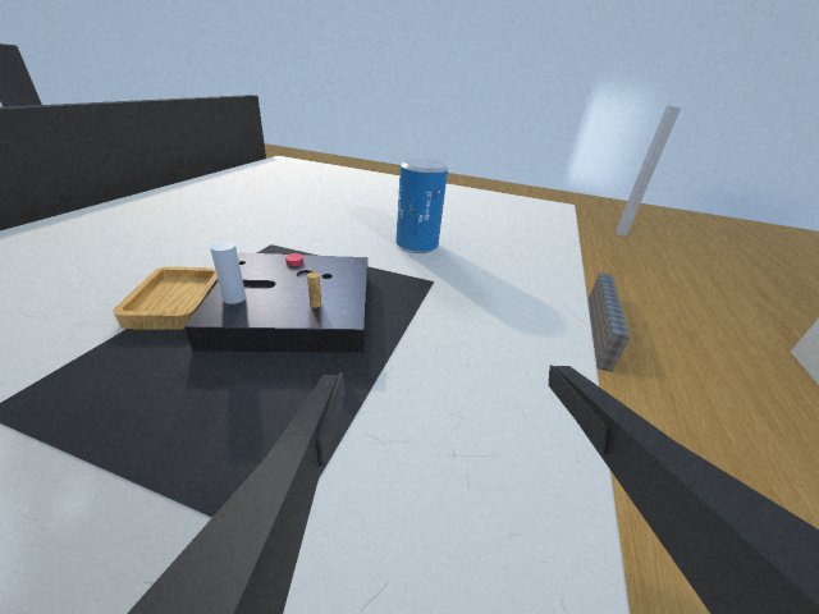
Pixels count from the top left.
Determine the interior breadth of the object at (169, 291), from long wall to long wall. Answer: 58 millimetres
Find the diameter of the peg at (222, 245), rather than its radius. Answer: 21 millimetres
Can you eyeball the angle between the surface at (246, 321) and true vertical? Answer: 88 degrees
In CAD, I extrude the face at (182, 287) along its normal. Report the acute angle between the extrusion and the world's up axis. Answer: 0 degrees
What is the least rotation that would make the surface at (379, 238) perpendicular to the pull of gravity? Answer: 0 degrees
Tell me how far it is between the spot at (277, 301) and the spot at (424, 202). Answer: 245 millimetres
